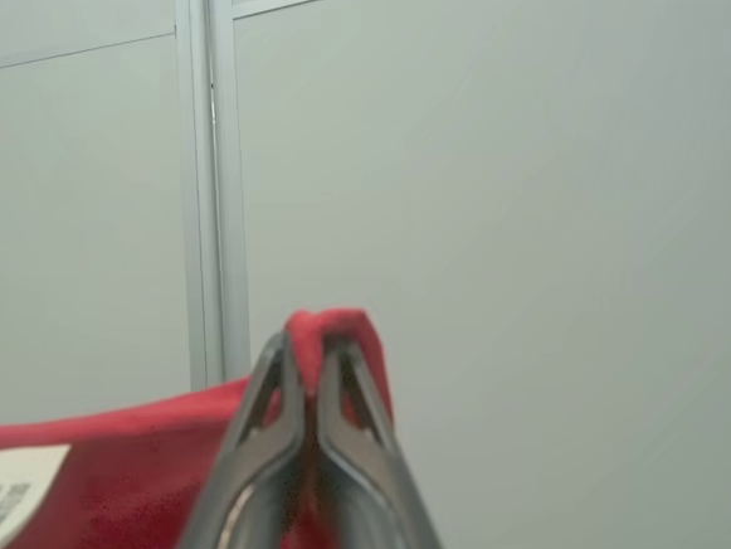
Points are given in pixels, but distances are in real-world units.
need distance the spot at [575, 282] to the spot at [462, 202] 14.1 cm.
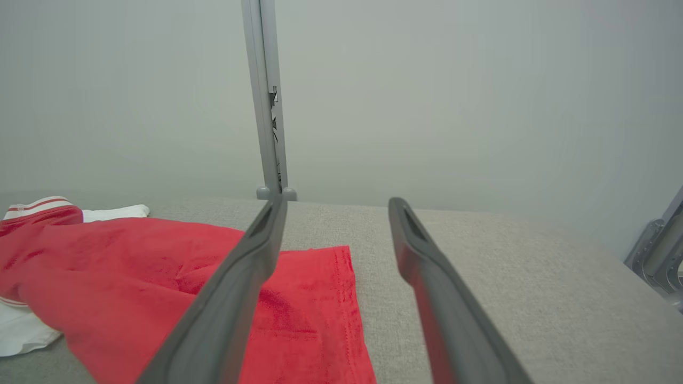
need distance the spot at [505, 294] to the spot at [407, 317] 10.7 cm.
